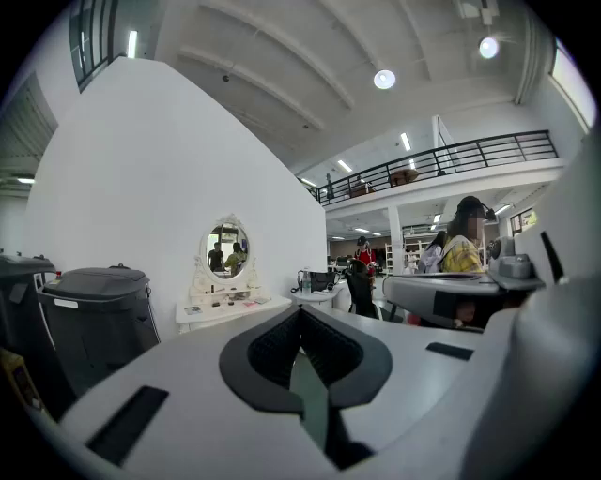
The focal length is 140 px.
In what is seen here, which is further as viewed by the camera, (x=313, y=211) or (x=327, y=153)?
(x=327, y=153)

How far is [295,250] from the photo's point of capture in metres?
2.012

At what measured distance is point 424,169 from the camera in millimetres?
3143

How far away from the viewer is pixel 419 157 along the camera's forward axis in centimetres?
325.4

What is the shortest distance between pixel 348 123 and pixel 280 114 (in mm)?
2285

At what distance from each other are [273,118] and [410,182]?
4.736 meters

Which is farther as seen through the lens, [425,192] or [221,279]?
[425,192]

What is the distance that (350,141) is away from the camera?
414.7cm

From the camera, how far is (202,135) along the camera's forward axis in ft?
3.710

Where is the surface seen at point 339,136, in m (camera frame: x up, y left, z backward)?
(3.678, -1.387, -4.239)

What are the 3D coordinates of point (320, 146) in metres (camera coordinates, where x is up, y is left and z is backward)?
(3.558, -0.782, -4.756)

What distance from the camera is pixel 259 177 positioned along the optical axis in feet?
5.431

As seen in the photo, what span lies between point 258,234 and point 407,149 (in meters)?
6.108

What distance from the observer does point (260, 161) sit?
1.679 metres

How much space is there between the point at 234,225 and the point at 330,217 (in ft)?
12.856

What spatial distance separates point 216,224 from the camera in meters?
1.265

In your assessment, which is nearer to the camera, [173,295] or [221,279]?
[173,295]

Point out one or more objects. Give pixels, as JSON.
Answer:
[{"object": "railed mezzanine", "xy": [451, 160]}]
